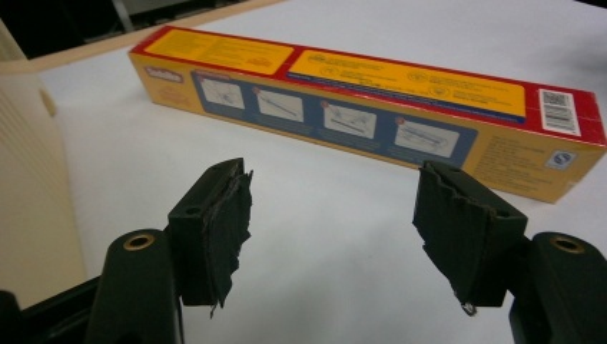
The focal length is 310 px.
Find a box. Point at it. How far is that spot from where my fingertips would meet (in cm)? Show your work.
Where the fingertips would meet: at (330, 192), depth ≈ 11.4 cm
Box: at (372, 108), depth ≈ 20.6 cm
Ahead = object depth − fingertip depth = 20.6 − 11.4 = 9.2 cm
Right of the fingertips ≈ 3.6 cm
Down from the fingertips ≈ -5.0 cm
Straight-line distance = √(ahead² + right² + down²) = √(9.2² + 3.6² + (-5.0)²) = 11.1 cm
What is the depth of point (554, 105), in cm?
18.7
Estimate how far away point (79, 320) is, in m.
0.061
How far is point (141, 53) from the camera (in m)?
0.257
